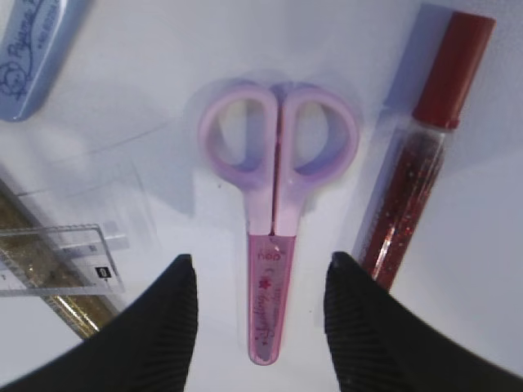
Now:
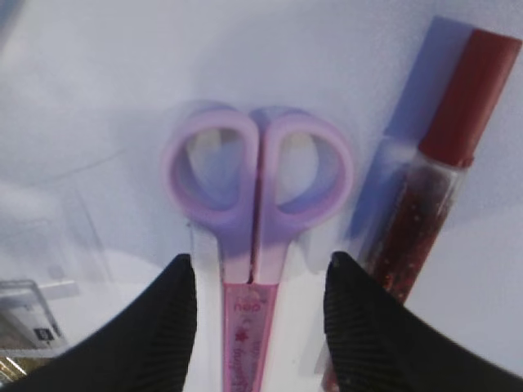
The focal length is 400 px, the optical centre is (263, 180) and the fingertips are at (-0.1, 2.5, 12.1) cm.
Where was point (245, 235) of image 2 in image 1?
[266, 194]
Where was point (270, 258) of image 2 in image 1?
[288, 213]
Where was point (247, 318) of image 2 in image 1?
[269, 266]
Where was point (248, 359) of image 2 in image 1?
[270, 305]
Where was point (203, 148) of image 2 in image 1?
[232, 117]
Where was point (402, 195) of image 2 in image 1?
[399, 156]
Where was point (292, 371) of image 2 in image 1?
[309, 321]
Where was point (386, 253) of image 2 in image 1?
[386, 207]
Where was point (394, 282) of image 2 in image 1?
[394, 232]
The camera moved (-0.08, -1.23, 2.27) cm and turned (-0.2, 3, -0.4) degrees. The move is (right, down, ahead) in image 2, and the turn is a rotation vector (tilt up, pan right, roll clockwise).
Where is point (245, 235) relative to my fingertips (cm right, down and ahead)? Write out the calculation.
In image 1: (266, 194)
Lens distortion: small
Corrected for the turn = (266, 194) rotated by (0.2, -3, 0.4) degrees = (245, 193)
Shift in y = 193 - 235 = -42 px
Pixels from centre = 193 - 180 = 13 px
Depth = (focal length × move down - pixels from centre × move ahead) / shift = (400 × (-1.23) - 13 × 2.27) / (-42) = (-492 - 29.51) / (-42) = -521.51 / (-42) = 12.4 cm
Right of the camera = (x - centre x) × depth / focal length = (245 - 263) × 12.4 / 400 = -0.6 cm
Down from the camera = (y - centre y) × depth / focal length = (235 - 180) × 12.4 / 400 = 1.7 cm
Offset = (right, down, depth) - fingertips = (-0.6, 1.7, 12.4) - (-0.1, 2.5, 12.1) = (-0.5, -0.8, 0.3) cm
Between the fingers? maybe
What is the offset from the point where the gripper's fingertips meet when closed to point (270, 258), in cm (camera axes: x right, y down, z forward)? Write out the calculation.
In image 1: (288, 213)
Lens distortion: small
Corrected for the turn = (288, 213) rotated by (0.2, -3, 0.4) degrees = (267, 212)
Shift in y = 212 - 258 = -46 px
Pixels from centre = 212 - 180 = 32 px
Depth = (focal length × move down - pixels from centre × move ahead) / shift = (400 × (-1.23) - 32 × 2.27) / (-46) = (-492 - 72.64) / (-46) = -564.64 / (-46) = 12.3 cm
Right of the camera = (x - centre x) × depth / focal length = (270 - 263) × 12.3 / 400 = 0.2 cm
Down from the camera = (y - centre y) × depth / focal length = (258 - 180) × 12.3 / 400 = 2.4 cm
Offset = (right, down, depth) - fingertips = (0.2, 2.4, 12.3) - (-0.1, 2.5, 12.1) = (0.3, -0.1, 0.2) cm
Between the fingers? yes
